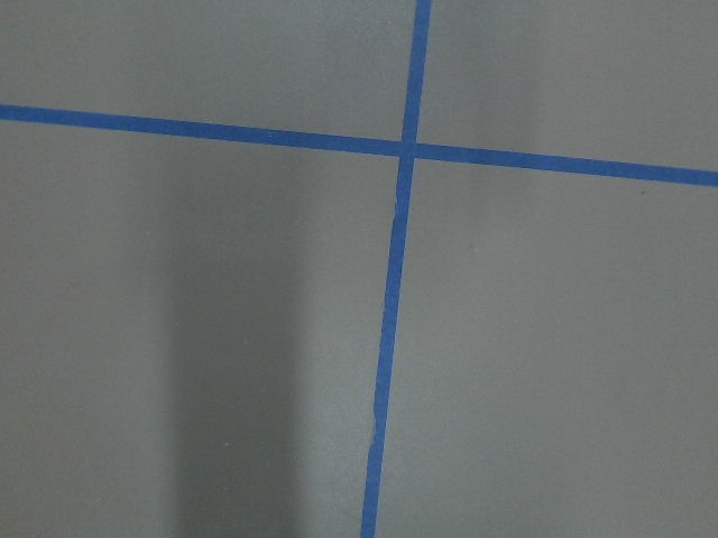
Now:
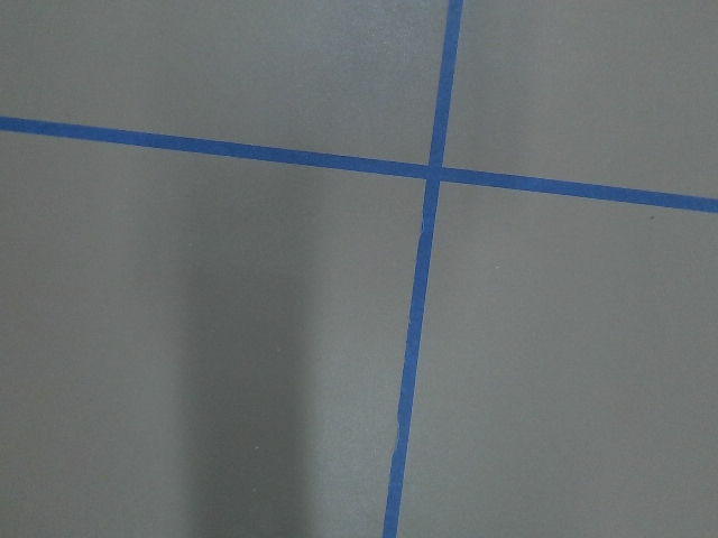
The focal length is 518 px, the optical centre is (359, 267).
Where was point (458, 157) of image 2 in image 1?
[432, 132]
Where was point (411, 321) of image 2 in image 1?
[386, 308]
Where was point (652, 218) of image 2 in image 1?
[643, 193]
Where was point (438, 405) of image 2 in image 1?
[416, 396]
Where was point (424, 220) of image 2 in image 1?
[398, 200]
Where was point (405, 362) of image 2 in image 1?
[380, 352]
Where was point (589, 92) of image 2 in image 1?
[574, 58]
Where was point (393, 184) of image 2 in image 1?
[363, 162]
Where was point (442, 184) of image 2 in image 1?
[416, 161]
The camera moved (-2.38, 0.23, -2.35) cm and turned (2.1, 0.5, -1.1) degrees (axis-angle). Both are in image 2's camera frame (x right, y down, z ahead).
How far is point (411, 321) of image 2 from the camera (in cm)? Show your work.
In image 1: (386, 308)
Lens distortion: small
Without the rotation = (386, 308) rotated by (-2.1, -0.5, 1.1) degrees = (381, 328)
Disparity in x = 381 - 411 = -30 px
Pixels from centre = 381 - 359 = 22 px
Depth = (focal length * move right - pixels from centre * move ahead) / disparity = (518 * (-2.38) - 22 * (-2.35)) / (-30) = (-1232.84 - (-51.7)) / (-30) = -1181.14 / (-30) = 39.4 cm
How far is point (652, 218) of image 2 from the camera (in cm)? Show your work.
In image 1: (643, 193)
Lens distortion: small
Without the rotation = (643, 193) rotated by (-2.1, -0.5, 1.1) degrees = (637, 218)
Disparity in x = 637 - 652 = -15 px
Pixels from centre = 637 - 359 = 278 px
Depth = (focal length * move right - pixels from centre * move ahead) / disparity = (518 * (-2.38) - 278 * (-2.35)) / (-15) = (-1232.84 - (-653.3)) / (-15) = -579.54 / (-15) = 38.6 cm
